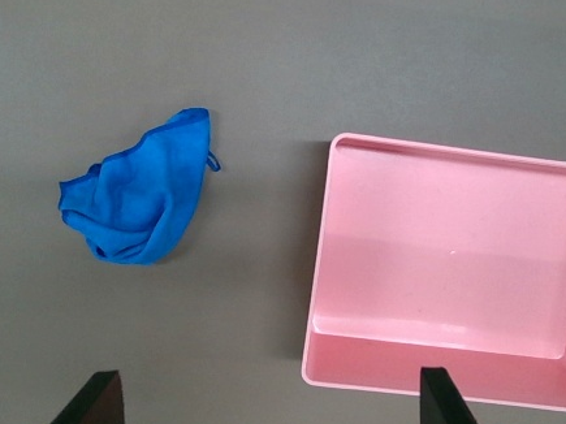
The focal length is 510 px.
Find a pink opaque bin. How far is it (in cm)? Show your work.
Location: (457, 271)
Edges: (473, 399), (503, 156)
Apparent size = sqrt((503 - 473)**2 + (399 - 156)**2) = 245 px
Actual size ~ 25.7 cm
Depth = focal length * actual size / apparent size = 510 * 25.7 / 245 = 53.5 cm
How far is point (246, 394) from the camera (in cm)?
59.0
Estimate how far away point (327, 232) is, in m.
0.56
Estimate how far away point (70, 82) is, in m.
0.54
